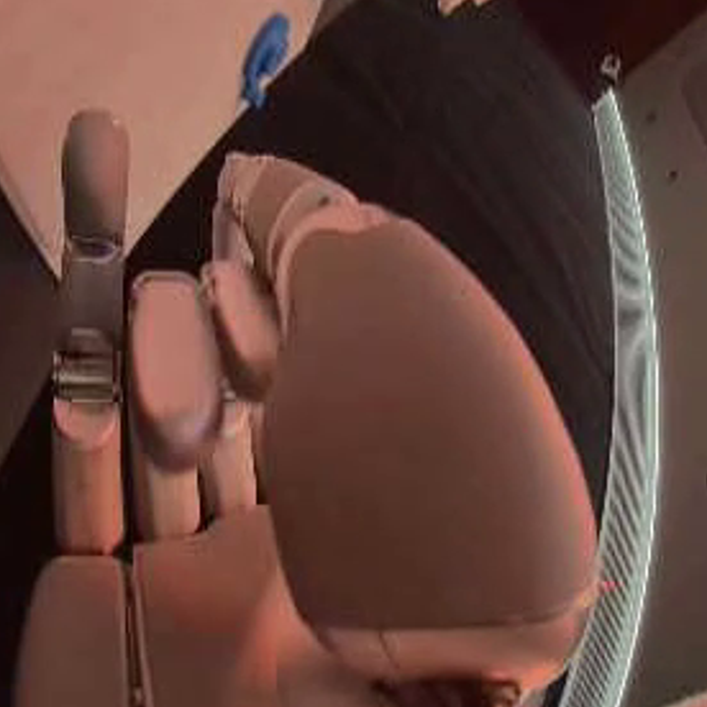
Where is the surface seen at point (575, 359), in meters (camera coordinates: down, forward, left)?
(0.046, 1.367, -0.970)

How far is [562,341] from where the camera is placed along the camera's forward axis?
1.33 meters

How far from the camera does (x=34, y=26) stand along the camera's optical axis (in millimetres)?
61

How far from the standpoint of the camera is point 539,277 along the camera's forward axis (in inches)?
51.56

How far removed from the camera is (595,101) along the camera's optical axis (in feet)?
6.93

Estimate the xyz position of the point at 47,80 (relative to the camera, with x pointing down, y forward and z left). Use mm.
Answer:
(-82, 81, 116)

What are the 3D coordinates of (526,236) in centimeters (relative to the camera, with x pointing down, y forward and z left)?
(-36.3, 130.8, -72.1)

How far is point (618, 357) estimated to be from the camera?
62.52 inches

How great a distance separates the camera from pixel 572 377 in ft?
4.39

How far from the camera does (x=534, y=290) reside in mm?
1272

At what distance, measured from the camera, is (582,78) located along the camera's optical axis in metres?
2.04

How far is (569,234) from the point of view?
5.033 feet
